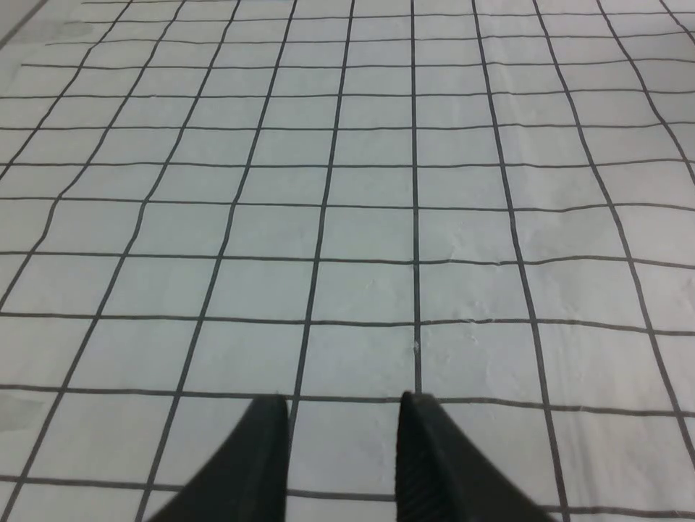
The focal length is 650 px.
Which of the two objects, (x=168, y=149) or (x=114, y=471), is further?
(x=168, y=149)

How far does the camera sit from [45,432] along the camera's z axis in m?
0.249

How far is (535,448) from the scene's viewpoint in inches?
9.55

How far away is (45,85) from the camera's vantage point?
1.483 feet

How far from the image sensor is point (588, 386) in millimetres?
263

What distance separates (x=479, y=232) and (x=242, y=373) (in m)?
0.140

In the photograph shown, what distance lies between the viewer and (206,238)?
1.086 feet

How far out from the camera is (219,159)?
0.381 m

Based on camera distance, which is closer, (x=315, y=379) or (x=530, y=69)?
(x=315, y=379)

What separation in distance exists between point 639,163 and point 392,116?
0.143 meters

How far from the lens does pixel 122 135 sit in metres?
0.402

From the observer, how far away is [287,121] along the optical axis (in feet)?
1.344

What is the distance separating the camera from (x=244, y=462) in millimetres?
88

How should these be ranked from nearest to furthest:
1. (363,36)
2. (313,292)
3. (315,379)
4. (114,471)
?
(114,471) < (315,379) < (313,292) < (363,36)

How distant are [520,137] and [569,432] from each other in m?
0.198

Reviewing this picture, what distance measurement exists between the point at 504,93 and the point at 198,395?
28.1 cm

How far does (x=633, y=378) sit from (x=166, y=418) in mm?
185

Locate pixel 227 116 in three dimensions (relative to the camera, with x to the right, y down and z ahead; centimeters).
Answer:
(-7.7, -9.2, 41.6)

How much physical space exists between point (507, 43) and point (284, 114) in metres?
0.176

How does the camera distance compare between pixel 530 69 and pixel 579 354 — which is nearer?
pixel 579 354

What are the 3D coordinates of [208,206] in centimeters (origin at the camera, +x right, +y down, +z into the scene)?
(-7.5, -2.9, 35.0)

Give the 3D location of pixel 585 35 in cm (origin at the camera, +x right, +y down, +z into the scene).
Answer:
(17.0, -16.2, 48.3)

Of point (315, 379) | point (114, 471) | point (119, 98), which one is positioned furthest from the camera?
point (119, 98)
